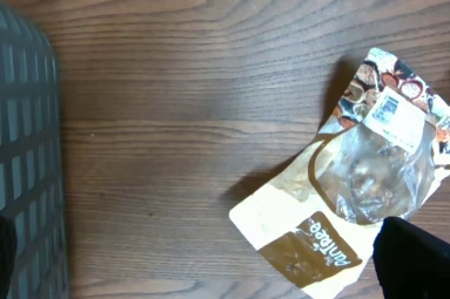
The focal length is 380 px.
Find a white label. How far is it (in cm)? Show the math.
Position in the image: (394, 119)
Opposite edges: (374, 104), (421, 136)
Apparent size = sqrt((421 - 374)^2 + (136 - 104)^2) = 57 px
Physical size ≈ 4.9 cm
Distance = focal length * physical size / apparent size = 380 * 4.9 / 57 = 32.7 cm
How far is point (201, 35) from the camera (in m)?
0.371
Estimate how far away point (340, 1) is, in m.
0.364
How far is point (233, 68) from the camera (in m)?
0.371
